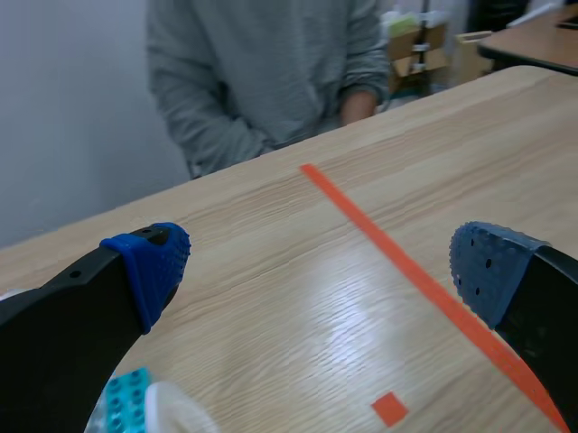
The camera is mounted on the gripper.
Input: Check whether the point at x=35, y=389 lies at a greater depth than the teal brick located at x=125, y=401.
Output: nope
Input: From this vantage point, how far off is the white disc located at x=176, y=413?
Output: about 28.1 centimetres
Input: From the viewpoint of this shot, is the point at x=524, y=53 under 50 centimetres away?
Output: nope
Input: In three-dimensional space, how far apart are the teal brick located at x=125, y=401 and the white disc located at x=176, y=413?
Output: about 4.0 centimetres
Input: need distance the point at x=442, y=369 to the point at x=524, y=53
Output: about 72.3 centimetres
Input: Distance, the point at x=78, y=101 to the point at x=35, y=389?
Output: about 112.0 centimetres
